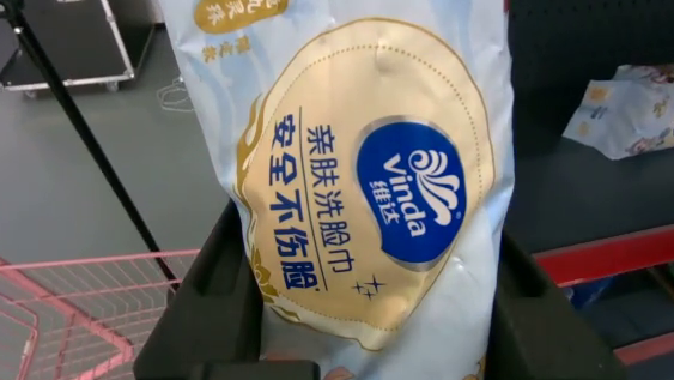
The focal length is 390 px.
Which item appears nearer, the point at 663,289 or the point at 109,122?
the point at 663,289

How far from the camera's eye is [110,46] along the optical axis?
7.241 feet

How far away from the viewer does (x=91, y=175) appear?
188.9 centimetres

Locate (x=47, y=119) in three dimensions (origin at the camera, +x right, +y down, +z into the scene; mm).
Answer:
(-1644, -400, 2176)

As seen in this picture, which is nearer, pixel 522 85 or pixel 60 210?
pixel 522 85

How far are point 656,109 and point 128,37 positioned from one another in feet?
8.487

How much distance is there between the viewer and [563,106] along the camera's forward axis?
65.1 centimetres

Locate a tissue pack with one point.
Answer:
(374, 115)

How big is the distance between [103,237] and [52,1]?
131.4 cm

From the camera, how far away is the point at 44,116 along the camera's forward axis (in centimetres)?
219.2

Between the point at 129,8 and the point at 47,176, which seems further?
the point at 129,8

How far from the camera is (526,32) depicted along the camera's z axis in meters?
0.606

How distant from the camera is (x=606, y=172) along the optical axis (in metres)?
0.536

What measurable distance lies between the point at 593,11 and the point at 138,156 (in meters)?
1.966

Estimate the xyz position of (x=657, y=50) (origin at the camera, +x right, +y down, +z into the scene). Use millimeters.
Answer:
(553, -240, 708)

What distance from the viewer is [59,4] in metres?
2.006

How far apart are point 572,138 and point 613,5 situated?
22.5cm

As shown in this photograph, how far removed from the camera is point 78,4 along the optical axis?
203.1 cm
